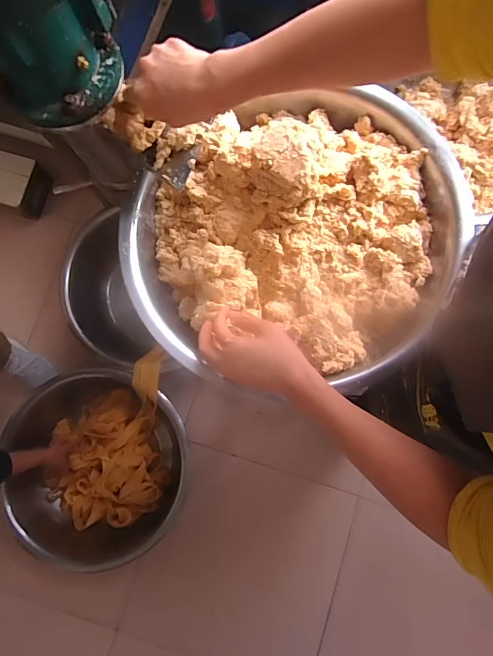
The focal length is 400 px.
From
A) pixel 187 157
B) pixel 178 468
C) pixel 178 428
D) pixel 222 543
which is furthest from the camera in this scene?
pixel 222 543

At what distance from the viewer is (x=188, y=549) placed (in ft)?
4.920

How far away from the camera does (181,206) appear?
1.827ft

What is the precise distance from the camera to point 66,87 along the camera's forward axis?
42.5 centimetres

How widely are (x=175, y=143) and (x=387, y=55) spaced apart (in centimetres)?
25.0

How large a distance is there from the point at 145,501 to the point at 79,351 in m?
0.530

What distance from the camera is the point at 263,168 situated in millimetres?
485

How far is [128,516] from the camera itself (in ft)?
3.977

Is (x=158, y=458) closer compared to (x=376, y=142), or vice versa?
(x=376, y=142)

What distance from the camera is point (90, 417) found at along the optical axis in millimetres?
1269

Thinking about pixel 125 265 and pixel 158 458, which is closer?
pixel 125 265

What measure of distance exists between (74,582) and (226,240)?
1289mm

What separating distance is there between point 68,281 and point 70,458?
20.58 inches

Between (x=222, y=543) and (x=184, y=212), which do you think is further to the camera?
(x=222, y=543)

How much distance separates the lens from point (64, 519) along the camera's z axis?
1.217 meters

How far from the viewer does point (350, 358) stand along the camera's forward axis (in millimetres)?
503

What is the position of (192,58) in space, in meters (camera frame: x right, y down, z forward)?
(-0.052, -0.263, 0.393)

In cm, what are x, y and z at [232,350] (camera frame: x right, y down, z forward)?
(-1.4, 2.3, 41.4)

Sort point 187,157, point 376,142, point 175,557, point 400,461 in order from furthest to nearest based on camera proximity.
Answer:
point 175,557 → point 376,142 → point 187,157 → point 400,461

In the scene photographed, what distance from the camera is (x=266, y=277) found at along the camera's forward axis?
21.32 inches

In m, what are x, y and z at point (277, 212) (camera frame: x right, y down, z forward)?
(0.040, -0.150, 0.515)

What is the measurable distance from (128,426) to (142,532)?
306 millimetres

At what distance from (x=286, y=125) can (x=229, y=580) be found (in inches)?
62.32
